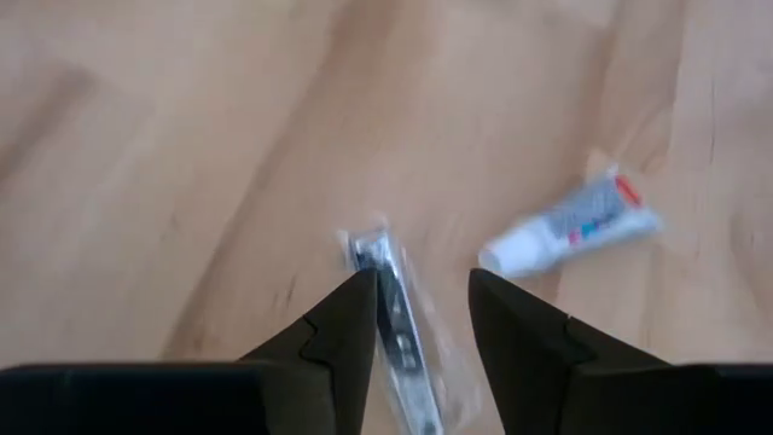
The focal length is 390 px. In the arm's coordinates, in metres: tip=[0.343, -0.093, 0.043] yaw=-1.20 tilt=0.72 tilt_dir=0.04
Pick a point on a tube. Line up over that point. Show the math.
Tube: at (602, 216)
Spot straight below the gripper: (389, 305)
Offset right in the image ≈ 0.093 m
Offset up in the image ≈ 0.039 m
Image right, in the arm's axes = (cos(yaw), sin(yaw)) = (cos(-1.20), sin(-1.20)) = (0.362, -0.932)
Image up, in the arm's axes = (-sin(yaw), cos(yaw)) = (0.932, 0.362)
Move = offset right × image right + offset up × image up = 0.093 × (0.362, -0.932) + 0.039 × (0.932, 0.362) = (0.070, -0.073) m
Target = tip + move = (0.343, -0.093) + (0.070, -0.073) = (0.413, -0.166) m
Length of the move = √(0.070² + (-0.073)²) = 0.101 m
Lined up before moving (within 0.02 m)? 0.101 ≥ 0.02, so no
